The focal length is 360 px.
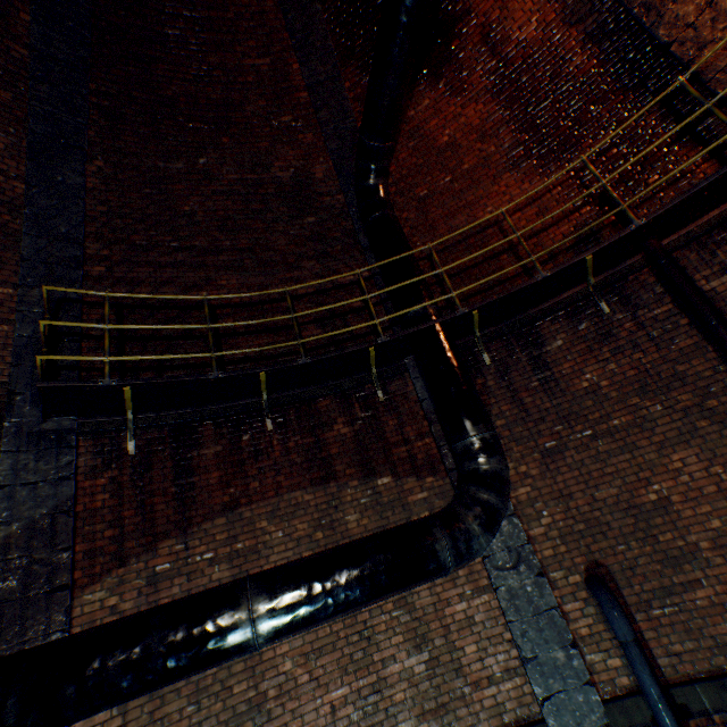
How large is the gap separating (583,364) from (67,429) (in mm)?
7152

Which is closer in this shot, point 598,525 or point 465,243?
point 598,525

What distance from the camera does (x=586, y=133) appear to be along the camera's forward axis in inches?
230

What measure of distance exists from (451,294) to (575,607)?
4.42m

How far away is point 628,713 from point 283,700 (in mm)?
3960

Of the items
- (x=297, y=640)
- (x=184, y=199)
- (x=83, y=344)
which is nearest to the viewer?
(x=297, y=640)

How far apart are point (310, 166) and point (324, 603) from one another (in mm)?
6996

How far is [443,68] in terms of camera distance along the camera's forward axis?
21.3 feet

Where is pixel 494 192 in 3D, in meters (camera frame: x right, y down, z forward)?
(2.35, -3.06, 6.51)

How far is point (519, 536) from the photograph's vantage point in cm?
491

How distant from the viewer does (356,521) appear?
17.4ft

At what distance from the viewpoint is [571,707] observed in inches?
165

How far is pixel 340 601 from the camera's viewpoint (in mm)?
3479

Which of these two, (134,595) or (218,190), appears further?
(218,190)

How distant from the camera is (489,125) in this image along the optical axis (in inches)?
254

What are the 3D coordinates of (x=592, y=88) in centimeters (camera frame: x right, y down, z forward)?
(360, -433, 571)

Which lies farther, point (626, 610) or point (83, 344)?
point (83, 344)

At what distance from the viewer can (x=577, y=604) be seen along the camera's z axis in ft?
15.3

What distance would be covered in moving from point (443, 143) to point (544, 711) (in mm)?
8511

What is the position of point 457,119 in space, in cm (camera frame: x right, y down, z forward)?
(171, -444, 662)

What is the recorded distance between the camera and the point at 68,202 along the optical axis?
5.43m

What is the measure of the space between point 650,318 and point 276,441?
578 centimetres

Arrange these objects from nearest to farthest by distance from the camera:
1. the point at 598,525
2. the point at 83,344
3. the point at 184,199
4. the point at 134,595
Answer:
the point at 134,595
the point at 598,525
the point at 83,344
the point at 184,199
